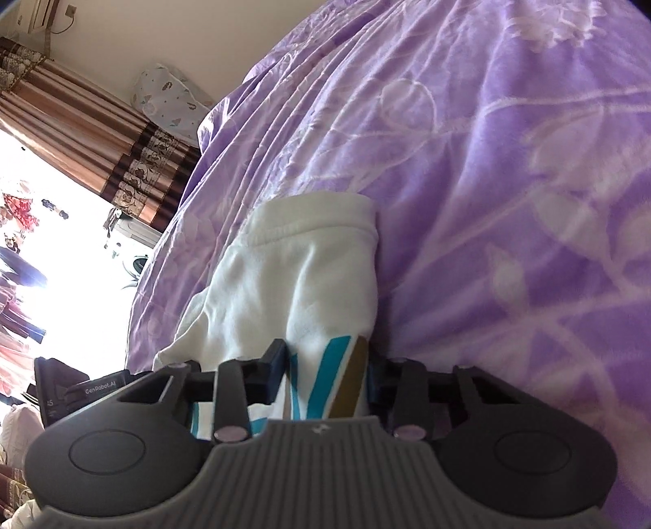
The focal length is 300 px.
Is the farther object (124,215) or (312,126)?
(124,215)

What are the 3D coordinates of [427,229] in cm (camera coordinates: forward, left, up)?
(13.4, -5.0, 2.1)

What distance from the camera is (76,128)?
1.107 meters

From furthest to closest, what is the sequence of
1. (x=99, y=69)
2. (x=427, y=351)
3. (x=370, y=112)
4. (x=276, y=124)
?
(x=99, y=69)
(x=276, y=124)
(x=370, y=112)
(x=427, y=351)

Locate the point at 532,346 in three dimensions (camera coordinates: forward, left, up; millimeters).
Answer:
(82, -71, -24)

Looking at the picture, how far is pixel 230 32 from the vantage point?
121.8cm

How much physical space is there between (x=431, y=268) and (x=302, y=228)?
0.204ft

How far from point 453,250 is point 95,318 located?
2747 millimetres

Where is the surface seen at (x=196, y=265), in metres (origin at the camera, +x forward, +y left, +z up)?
(0.343, 0.145, 0.012)

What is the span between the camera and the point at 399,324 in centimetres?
13.0

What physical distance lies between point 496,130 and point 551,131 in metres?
0.029

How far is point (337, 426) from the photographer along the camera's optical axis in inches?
2.31

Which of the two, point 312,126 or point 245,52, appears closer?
point 312,126

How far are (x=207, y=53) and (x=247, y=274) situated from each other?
1820 mm

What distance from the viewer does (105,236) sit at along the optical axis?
5.748ft

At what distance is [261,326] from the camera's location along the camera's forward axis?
0.151 metres

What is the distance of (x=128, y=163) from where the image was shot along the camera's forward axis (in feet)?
4.222

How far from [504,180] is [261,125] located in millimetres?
321

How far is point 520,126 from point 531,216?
49mm

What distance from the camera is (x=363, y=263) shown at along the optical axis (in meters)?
0.128

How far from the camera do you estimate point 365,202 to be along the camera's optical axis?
14.5 centimetres

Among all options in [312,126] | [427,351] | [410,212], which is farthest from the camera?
[312,126]

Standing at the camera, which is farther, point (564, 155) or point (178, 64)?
point (178, 64)
